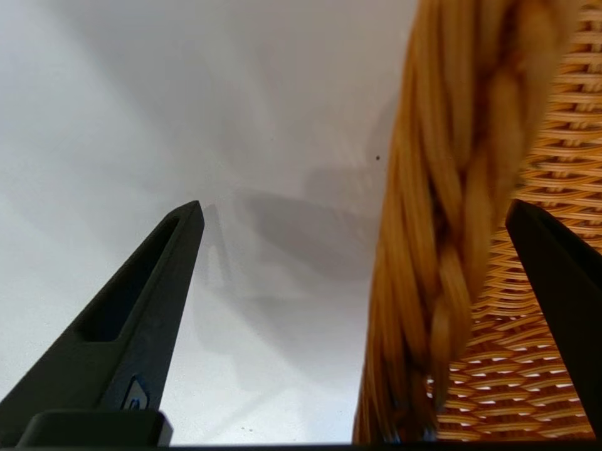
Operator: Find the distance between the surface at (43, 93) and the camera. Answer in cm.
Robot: 12.2 cm
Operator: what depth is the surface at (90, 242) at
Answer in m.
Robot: 0.149 m
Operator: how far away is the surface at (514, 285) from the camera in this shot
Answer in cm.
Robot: 16.1 cm
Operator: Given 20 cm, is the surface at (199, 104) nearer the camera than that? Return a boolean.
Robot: true
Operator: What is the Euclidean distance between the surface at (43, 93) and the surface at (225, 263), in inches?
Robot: 3.1 in
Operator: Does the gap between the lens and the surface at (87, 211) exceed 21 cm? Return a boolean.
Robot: false
